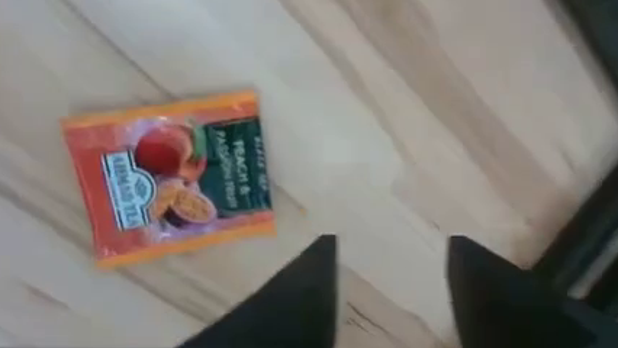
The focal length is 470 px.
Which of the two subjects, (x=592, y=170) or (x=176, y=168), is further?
(x=592, y=170)

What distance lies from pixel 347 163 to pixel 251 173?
48mm

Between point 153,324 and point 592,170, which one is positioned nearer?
point 153,324

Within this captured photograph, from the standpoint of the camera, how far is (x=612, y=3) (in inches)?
8.89

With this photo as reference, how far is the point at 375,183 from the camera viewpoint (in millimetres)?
239

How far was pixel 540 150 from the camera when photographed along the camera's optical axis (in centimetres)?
26.7

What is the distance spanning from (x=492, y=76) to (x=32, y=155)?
217 mm

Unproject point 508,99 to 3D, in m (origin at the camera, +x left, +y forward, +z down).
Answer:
(-0.110, 0.252, -0.041)

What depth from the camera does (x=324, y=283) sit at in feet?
0.27

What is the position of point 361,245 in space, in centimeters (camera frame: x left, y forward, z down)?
(-2.8, 24.5, 3.7)

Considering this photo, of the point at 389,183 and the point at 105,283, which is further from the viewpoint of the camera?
the point at 389,183

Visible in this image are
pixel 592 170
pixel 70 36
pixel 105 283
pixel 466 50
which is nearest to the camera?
pixel 70 36

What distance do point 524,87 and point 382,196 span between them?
10.2 cm

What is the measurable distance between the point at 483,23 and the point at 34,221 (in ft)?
0.74

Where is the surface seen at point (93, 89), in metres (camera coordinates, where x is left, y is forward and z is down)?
(0.084, 0.192, -0.033)

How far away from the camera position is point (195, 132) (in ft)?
0.67

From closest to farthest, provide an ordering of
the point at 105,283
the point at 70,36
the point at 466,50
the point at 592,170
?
the point at 70,36, the point at 105,283, the point at 466,50, the point at 592,170

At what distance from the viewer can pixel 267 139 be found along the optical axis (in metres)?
0.22

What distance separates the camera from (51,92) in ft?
0.62

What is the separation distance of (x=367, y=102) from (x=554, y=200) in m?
0.14

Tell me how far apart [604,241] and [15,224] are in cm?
31.1

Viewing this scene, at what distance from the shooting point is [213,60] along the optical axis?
203 mm

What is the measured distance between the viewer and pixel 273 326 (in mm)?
65
